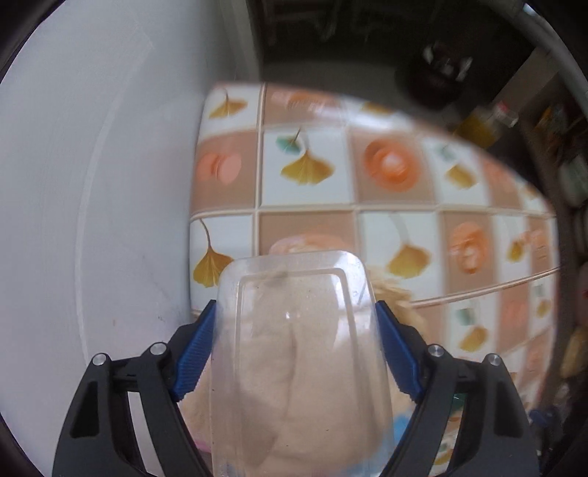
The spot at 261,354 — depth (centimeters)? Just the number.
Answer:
10.1
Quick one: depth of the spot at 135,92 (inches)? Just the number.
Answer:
4.7
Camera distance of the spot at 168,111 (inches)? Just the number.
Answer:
7.2
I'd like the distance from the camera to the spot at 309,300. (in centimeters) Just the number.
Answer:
11.2
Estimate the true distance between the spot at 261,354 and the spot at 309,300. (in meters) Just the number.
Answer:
0.037
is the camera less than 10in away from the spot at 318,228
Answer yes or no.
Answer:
Yes
